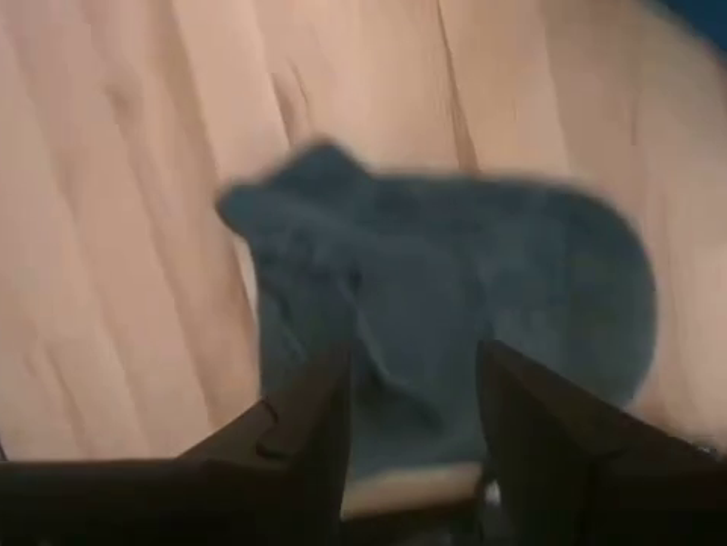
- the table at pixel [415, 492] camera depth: 293 millimetres
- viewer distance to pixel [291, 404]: 73 millimetres
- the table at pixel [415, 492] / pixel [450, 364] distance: 112 millimetres
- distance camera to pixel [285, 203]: 230 millimetres
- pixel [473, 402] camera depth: 224 millimetres
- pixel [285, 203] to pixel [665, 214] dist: 192 millimetres
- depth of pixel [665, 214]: 249 millimetres
